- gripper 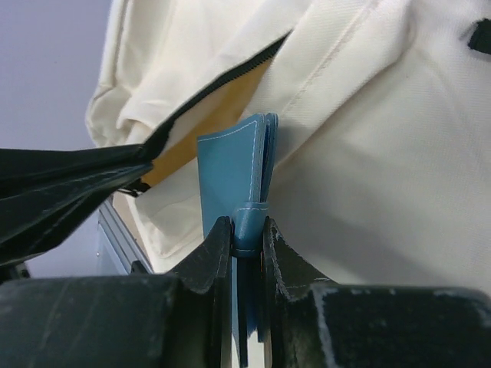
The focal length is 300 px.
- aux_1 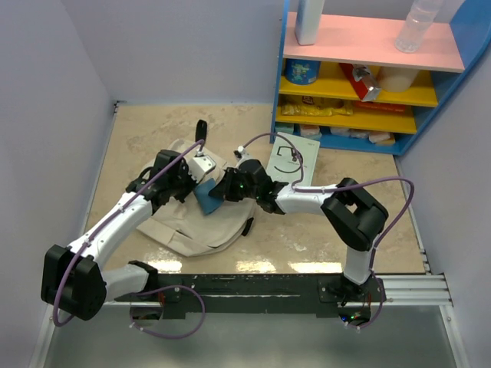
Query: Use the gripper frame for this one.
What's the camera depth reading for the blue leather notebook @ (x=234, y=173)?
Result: 5.4 inches
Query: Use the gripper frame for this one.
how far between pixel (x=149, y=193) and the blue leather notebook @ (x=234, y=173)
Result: 3.4 inches
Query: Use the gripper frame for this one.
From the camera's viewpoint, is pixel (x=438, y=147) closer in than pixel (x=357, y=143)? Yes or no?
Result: yes
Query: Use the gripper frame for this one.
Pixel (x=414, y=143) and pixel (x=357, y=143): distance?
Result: 1.1 inches
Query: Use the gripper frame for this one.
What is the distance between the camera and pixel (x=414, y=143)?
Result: 5.9 inches
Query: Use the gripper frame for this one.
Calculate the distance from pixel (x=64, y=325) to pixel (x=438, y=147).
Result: 6.3 inches
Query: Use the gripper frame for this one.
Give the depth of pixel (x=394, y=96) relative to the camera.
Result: 5.6 inches
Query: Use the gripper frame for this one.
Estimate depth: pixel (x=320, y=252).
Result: 7.8 inches
